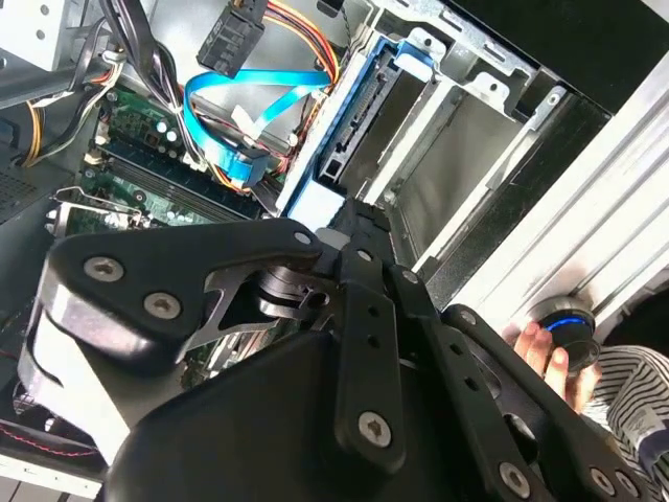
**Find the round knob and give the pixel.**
564,319

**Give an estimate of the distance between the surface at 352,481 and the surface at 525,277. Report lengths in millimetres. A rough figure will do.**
416 mm

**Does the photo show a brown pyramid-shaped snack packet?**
Nope

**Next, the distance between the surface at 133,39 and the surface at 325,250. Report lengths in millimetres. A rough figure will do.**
173 mm

